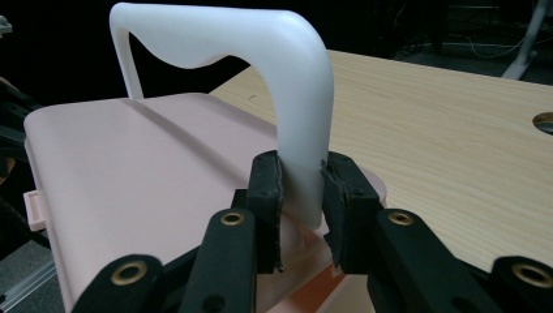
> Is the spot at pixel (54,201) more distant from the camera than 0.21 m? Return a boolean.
false
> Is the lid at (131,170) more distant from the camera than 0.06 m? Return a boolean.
true
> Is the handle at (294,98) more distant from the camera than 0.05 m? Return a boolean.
true
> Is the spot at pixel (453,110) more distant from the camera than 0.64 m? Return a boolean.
false
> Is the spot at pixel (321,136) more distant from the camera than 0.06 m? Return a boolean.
true
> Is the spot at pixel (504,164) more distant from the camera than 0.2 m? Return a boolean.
true
